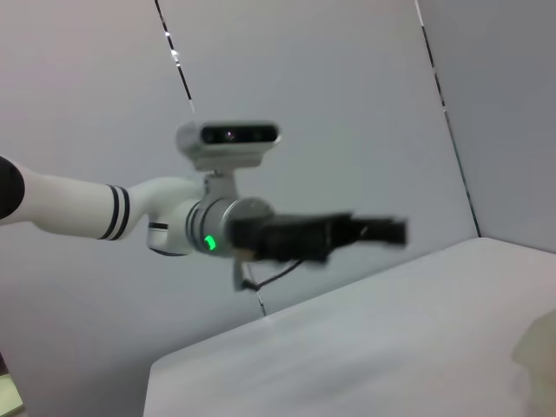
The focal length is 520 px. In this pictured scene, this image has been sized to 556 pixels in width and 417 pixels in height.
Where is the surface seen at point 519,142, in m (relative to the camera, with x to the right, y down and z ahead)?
(0.330, -0.094, 0.744)

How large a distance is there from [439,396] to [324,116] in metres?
0.505

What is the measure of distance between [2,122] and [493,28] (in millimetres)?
709

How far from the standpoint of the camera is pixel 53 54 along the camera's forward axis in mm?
788

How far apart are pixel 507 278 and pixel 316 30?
476mm

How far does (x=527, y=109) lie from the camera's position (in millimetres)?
700

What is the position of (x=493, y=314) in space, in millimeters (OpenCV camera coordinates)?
(250, 126, 634)

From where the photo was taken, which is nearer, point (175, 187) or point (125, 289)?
point (175, 187)

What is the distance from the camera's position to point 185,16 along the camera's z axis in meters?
0.814

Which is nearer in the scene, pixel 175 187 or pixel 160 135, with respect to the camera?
pixel 175 187

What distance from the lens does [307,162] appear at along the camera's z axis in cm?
88.1

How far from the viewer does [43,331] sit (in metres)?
0.838

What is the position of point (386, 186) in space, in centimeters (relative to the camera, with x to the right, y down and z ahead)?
(17.7, -4.1, 90.9)

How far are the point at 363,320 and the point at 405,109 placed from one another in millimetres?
373

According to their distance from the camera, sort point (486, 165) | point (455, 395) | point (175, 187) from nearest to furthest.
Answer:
point (455, 395) → point (175, 187) → point (486, 165)

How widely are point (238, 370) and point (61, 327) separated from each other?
12.71 inches

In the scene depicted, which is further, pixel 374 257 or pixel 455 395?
pixel 374 257

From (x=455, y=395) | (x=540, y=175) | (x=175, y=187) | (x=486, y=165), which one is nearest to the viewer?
(x=455, y=395)

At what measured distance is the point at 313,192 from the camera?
88.9cm

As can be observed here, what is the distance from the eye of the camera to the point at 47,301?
83.3 cm

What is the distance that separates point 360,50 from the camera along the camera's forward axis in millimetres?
870

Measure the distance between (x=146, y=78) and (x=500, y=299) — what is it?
59.7 cm

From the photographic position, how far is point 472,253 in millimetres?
872
